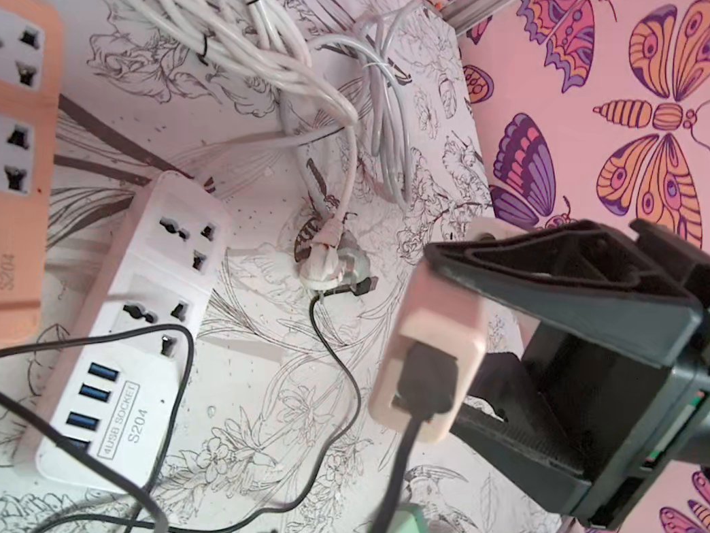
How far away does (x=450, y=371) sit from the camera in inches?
4.82

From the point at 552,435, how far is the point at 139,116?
292 millimetres

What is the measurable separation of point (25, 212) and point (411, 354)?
193 mm

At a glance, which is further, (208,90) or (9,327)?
(208,90)

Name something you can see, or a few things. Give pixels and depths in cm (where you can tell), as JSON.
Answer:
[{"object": "black cable", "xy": [393, 503]}, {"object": "pale pink plug adapter", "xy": [438, 314], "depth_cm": 12.2}, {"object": "white power strip", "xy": [129, 325], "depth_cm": 24.1}]

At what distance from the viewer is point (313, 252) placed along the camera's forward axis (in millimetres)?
353

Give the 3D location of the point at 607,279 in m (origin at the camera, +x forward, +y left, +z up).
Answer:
(0.152, -0.089, -0.004)

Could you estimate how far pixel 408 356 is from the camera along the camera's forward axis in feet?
0.412

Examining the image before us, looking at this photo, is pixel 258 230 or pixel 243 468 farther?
pixel 258 230

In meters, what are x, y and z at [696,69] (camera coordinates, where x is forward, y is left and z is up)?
(0.534, -0.419, 0.225)

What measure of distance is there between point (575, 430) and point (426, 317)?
0.289 ft

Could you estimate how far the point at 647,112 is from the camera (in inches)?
22.49

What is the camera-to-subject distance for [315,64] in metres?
0.447

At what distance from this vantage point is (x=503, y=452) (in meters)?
0.151

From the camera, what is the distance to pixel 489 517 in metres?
0.481

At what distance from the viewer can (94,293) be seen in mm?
246

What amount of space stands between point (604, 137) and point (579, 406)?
21.78 inches

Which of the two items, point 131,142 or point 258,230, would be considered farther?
point 258,230
